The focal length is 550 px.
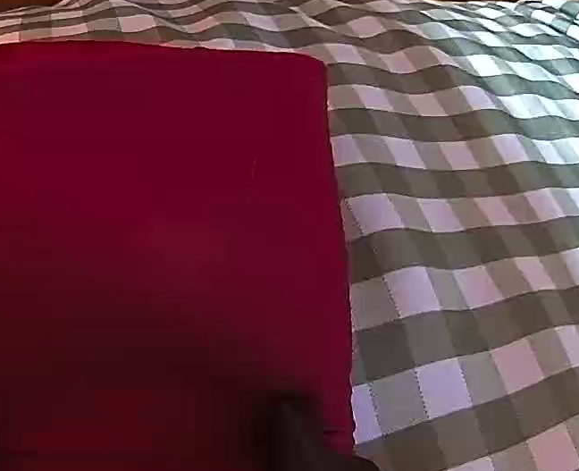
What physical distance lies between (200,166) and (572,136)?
0.692ft

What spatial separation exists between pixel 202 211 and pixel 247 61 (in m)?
0.052

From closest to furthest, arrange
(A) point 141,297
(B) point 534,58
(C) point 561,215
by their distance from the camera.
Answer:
(A) point 141,297, (C) point 561,215, (B) point 534,58

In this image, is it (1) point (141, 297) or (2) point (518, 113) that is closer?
(1) point (141, 297)

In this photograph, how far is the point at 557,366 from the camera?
0.157 meters

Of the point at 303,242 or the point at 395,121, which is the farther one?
the point at 395,121

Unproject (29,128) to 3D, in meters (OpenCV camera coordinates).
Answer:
(-0.058, -0.026, 0.117)

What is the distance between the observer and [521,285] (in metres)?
0.175

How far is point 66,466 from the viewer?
9.7 centimetres

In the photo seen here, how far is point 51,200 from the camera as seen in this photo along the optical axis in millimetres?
112

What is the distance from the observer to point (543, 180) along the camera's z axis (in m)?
0.218

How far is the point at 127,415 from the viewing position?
0.104 meters

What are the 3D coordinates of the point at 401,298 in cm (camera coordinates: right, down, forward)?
(3.2, 1.7, 15.3)

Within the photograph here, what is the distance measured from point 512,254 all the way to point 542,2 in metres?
0.315

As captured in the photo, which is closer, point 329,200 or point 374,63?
point 329,200

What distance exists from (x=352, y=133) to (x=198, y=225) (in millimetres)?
95

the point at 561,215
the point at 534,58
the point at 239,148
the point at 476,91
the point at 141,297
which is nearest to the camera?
the point at 141,297

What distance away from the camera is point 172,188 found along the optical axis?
12.1 cm

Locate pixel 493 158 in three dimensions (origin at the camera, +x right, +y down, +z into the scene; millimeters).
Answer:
(86, -32, 217)

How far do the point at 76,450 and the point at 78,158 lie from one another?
0.210 ft

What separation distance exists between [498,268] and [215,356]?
0.108 meters

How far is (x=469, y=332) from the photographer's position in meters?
0.154

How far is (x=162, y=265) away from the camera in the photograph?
113mm
